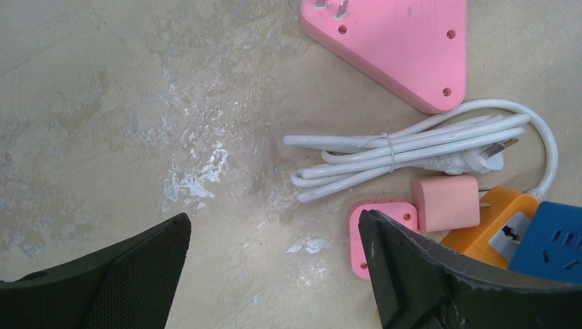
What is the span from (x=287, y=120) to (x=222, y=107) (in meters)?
0.06

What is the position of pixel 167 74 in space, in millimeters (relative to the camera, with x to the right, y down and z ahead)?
(-108, -78, 247)

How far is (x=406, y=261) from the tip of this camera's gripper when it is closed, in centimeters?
6.5

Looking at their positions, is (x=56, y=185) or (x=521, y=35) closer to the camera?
(x=521, y=35)

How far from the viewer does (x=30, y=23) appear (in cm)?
24.6

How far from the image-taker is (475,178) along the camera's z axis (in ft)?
0.81

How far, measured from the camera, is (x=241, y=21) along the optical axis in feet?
0.79

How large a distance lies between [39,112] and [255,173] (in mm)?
197

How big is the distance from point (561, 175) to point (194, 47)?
1.069 feet

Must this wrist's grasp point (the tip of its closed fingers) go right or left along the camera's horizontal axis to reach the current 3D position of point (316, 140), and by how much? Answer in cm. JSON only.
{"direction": "right", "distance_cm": 2.3}

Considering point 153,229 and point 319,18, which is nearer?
point 153,229

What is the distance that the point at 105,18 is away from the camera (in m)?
0.24

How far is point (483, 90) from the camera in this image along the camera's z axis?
24.0 centimetres

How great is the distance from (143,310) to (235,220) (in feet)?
0.52

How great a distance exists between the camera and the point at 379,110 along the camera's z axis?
0.803ft

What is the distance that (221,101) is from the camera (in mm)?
248

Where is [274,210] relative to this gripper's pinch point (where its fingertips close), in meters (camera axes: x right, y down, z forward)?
(-0.011, 0.014, 0.109)

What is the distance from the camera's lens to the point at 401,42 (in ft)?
0.68

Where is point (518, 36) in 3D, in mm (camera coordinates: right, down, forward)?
(179, -105, 234)

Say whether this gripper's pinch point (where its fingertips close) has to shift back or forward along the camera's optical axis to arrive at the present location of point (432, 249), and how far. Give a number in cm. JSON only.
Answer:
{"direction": "back", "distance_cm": 5.2}

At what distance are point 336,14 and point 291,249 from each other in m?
0.19

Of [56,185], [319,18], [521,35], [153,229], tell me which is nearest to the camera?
[153,229]

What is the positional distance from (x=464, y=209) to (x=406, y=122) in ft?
0.27

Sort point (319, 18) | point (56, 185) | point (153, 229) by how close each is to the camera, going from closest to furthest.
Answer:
point (153, 229)
point (319, 18)
point (56, 185)

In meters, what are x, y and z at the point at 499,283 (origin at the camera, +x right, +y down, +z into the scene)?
(0.045, 0.026, 0.064)

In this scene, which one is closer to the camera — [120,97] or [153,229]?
[153,229]

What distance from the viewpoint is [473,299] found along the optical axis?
2.60 inches
